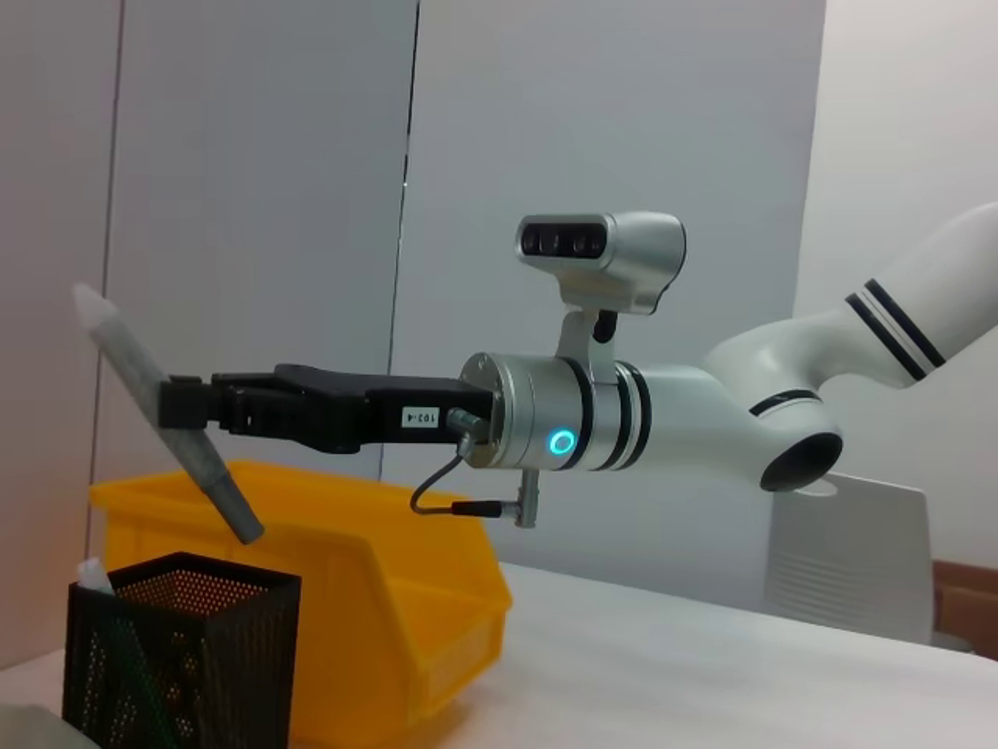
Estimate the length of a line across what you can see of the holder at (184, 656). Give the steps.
Real size ≈ 9.8 cm
Edges: (65, 646), (296, 658)
Size in pixels = √((296 − 65)² + (658 − 646)²) = 231 px
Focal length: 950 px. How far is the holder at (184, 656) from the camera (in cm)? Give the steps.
Depth = focal length × real size ÷ size in pixels = 950 × 9.8 ÷ 231 = 40.3 cm
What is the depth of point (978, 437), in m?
2.467
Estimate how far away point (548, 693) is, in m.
0.624
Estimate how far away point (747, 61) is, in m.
0.917
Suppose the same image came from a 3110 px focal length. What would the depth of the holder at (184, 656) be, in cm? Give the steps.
Depth = focal length × real size ÷ size in pixels = 3110 × 9.8 ÷ 231 = 131.9 cm
